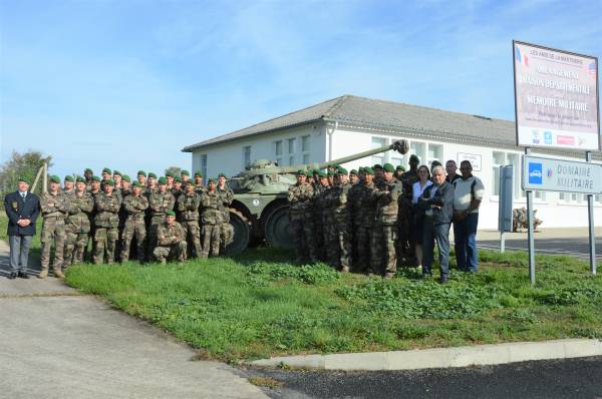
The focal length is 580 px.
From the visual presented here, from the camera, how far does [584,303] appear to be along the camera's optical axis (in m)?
7.33

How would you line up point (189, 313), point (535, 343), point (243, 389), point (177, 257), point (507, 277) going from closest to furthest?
point (243, 389)
point (535, 343)
point (189, 313)
point (507, 277)
point (177, 257)

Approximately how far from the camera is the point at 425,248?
896 centimetres

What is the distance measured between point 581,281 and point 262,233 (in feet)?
21.4

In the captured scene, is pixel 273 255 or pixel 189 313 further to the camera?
pixel 273 255

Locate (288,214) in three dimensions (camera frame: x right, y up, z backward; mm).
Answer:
(-259, -300, -12039)

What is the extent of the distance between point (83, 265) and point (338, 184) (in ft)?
15.6

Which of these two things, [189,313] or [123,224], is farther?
[123,224]

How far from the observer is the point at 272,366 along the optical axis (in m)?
5.08

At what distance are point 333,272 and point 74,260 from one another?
186 inches

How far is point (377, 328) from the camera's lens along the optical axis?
5.98 meters

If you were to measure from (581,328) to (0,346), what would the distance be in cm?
588

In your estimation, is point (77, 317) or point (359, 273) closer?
point (77, 317)

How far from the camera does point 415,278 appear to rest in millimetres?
9070

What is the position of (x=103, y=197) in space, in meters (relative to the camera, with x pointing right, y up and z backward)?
(-3.56, 0.03, -10.52)

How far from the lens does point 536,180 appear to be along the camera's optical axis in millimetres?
9094

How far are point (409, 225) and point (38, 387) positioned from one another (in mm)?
6918

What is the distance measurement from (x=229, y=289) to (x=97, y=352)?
303cm

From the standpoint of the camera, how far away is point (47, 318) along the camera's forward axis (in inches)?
268

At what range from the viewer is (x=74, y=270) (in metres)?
9.84

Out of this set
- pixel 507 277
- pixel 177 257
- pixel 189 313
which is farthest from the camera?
pixel 177 257

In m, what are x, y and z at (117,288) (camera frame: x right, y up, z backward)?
(-2.62, -1.27, -8.33)

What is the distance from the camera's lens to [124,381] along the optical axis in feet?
14.9
